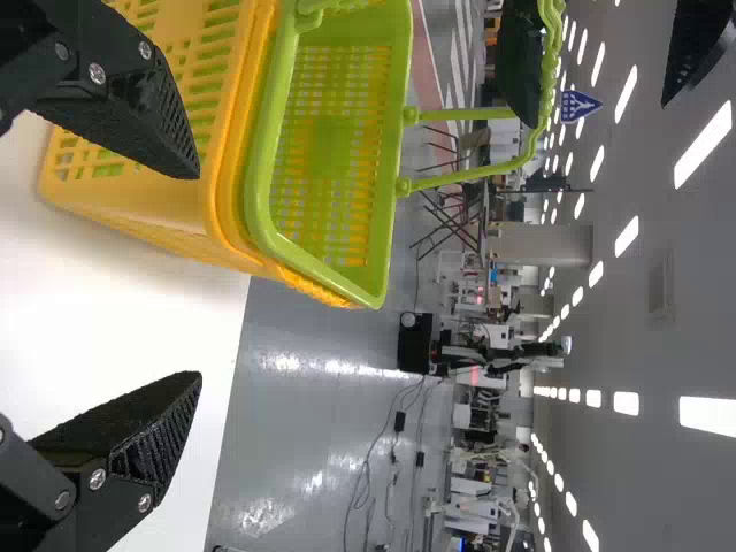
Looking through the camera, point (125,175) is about 1 foot away.
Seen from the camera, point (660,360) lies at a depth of 16 feet.
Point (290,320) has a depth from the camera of 7 feet.
